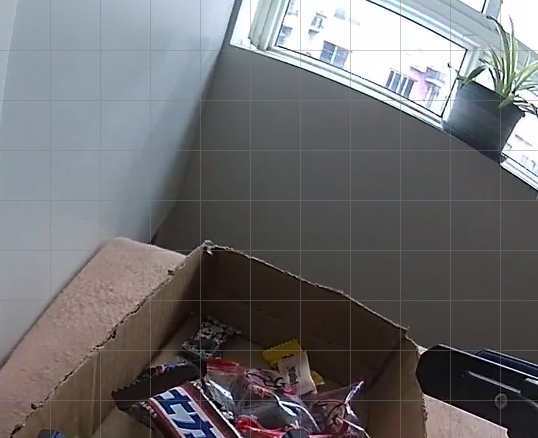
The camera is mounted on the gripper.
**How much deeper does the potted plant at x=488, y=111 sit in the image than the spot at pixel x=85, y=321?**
468 millimeters

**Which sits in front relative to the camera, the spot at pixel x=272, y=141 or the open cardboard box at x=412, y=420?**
the open cardboard box at x=412, y=420

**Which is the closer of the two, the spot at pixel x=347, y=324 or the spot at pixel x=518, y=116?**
the spot at pixel x=347, y=324

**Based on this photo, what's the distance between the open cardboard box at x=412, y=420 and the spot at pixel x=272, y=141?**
618 millimeters

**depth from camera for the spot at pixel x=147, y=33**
337 millimeters

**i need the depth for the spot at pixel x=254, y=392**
224 millimeters

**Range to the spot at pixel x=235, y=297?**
321 millimeters

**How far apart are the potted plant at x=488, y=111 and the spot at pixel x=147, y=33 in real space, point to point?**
656 millimeters

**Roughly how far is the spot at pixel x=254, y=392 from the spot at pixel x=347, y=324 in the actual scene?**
109 millimeters

